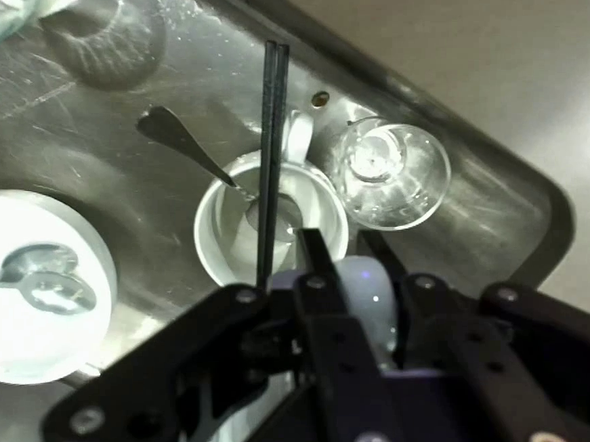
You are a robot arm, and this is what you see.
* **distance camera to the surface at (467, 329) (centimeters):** 10.1
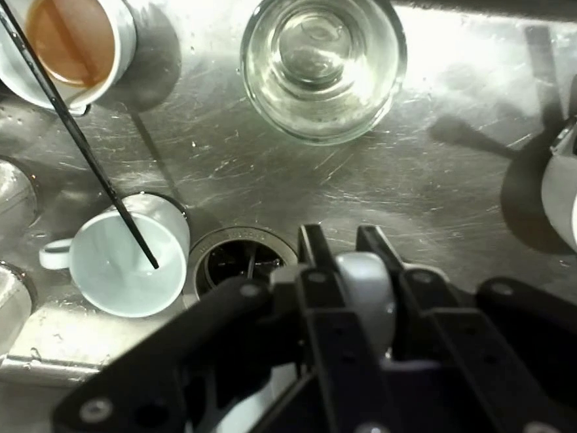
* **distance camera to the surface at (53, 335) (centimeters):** 44.9
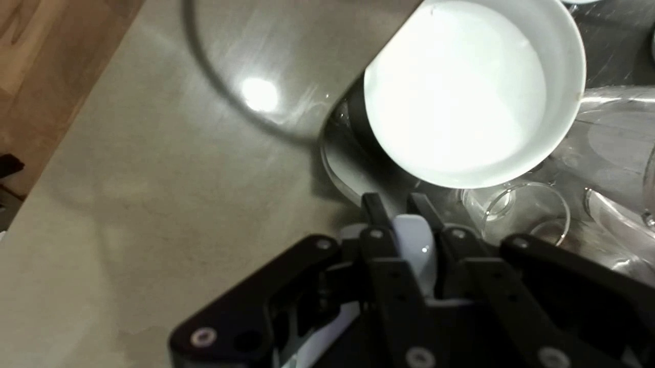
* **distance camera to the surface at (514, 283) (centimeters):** 9.2
